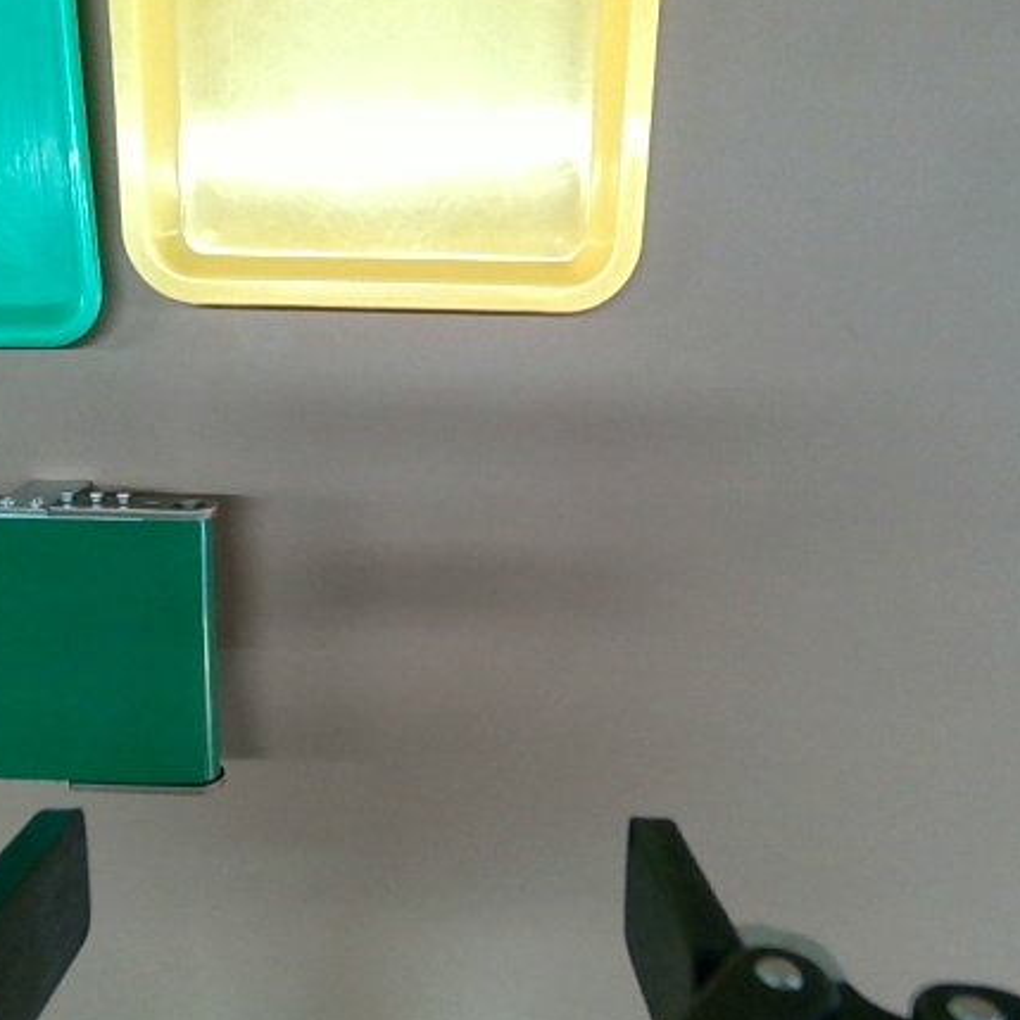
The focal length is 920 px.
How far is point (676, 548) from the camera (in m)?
0.533
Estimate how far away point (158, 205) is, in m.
0.475
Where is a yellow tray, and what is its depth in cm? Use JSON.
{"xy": [376, 117], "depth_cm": 47.6}
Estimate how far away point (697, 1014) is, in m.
0.098
